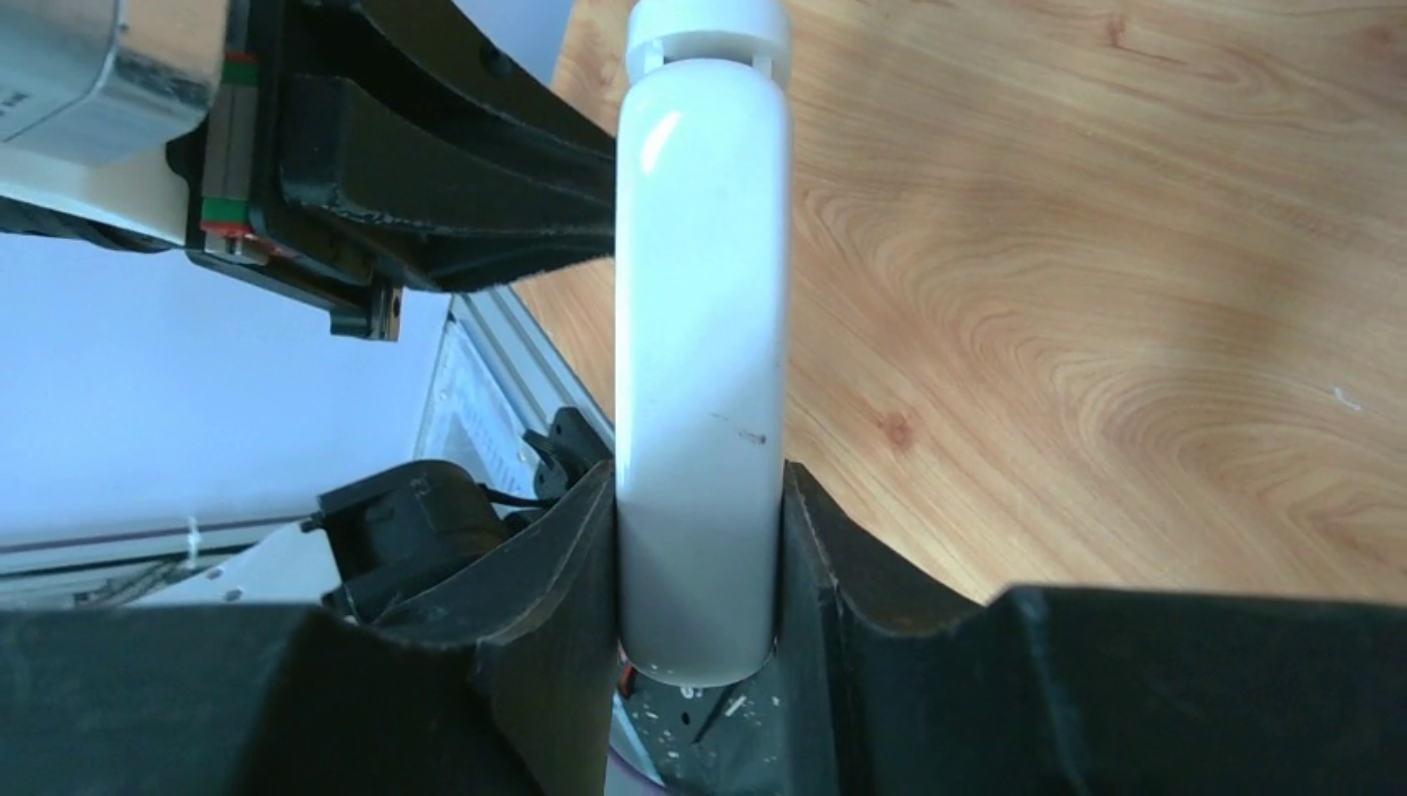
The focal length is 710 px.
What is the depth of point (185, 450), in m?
0.554
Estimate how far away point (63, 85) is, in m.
0.091
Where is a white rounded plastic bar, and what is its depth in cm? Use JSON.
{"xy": [705, 116], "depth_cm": 11.0}
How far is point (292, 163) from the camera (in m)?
0.123
